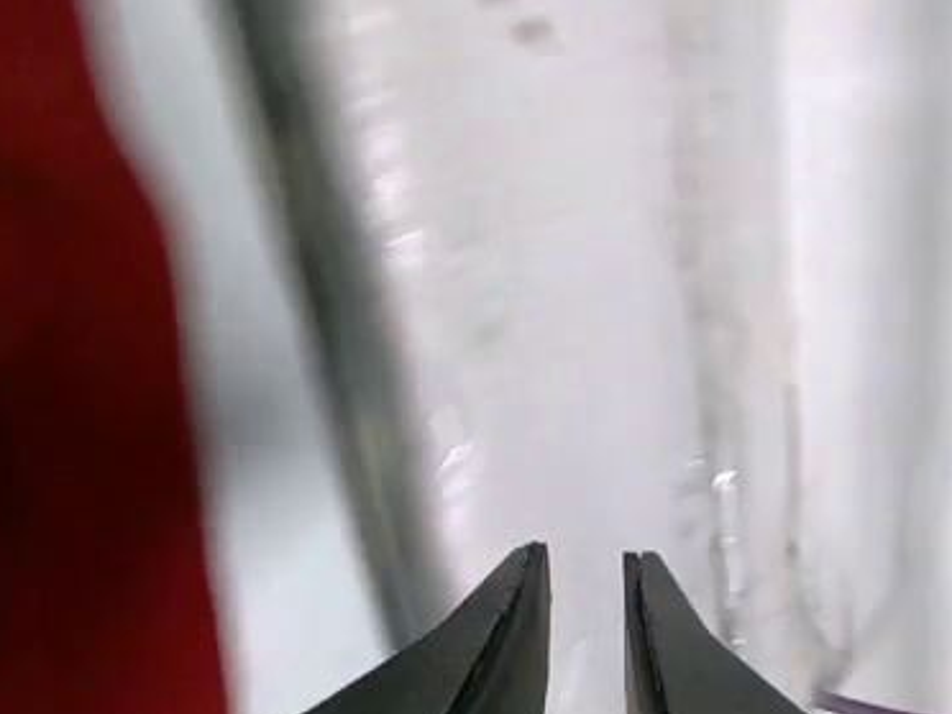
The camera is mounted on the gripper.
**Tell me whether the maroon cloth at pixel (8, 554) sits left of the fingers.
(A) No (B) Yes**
(B)

